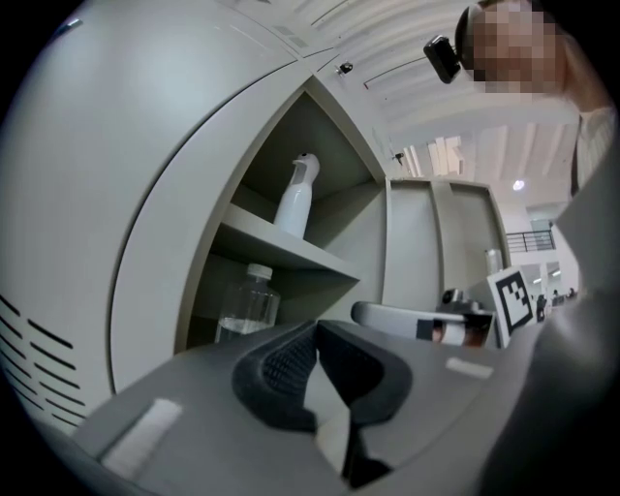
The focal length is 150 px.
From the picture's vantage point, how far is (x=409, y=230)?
250 millimetres

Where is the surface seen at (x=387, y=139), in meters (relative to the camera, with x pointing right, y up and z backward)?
(0.255, 0.364, -0.389)

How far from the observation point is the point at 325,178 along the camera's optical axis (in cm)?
36.4

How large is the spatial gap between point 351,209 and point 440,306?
0.281 metres

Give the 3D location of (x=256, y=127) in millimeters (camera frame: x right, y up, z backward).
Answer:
(-37, 81, -78)

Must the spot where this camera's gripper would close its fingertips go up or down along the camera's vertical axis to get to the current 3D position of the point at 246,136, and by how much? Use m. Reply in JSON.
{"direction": "up", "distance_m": 0.124}

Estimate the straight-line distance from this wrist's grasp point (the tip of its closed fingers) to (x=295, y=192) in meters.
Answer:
0.202

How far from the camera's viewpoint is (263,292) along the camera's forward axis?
0.674ft

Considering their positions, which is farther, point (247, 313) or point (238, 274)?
point (238, 274)

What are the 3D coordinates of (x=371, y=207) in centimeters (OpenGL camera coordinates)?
(13.7, 9.3, -31.3)

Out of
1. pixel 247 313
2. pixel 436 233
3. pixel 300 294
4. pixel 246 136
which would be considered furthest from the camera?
pixel 300 294

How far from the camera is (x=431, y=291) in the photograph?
196mm

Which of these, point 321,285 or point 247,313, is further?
point 321,285

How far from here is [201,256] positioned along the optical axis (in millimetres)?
70

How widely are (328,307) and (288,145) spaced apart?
14.19 inches

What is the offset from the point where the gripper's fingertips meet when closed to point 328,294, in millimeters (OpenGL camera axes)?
(30, -47, -202)

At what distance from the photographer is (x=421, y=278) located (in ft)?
0.693

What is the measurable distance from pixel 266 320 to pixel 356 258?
0.207m

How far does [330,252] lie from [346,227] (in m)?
0.072

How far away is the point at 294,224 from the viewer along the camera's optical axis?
0.743ft

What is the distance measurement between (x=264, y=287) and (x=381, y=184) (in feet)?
1.084

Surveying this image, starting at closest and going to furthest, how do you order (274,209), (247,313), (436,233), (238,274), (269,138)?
1. (247,313)
2. (436,233)
3. (269,138)
4. (238,274)
5. (274,209)

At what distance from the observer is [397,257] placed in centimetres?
24.5

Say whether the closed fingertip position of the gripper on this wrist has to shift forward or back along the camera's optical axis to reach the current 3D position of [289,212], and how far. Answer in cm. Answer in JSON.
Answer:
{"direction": "forward", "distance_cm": 12.0}

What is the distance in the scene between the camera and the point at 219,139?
0.204ft

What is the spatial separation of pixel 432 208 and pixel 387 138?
0.318 m
